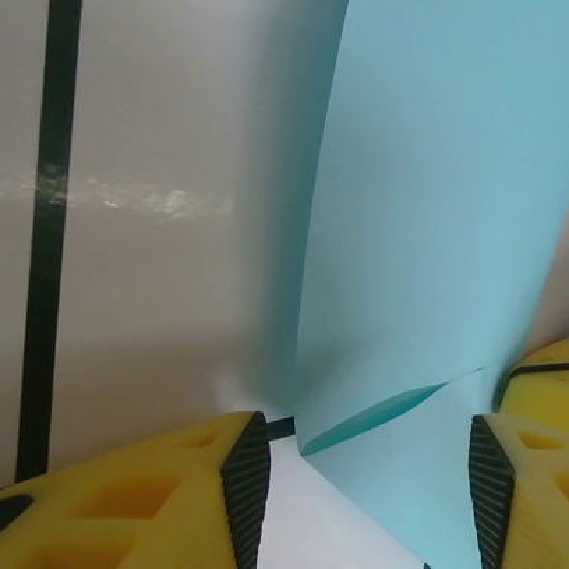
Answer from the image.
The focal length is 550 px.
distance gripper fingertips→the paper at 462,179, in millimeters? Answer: approx. 65 millimeters
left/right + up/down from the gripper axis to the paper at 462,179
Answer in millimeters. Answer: right 22 millimeters / up 26 millimeters
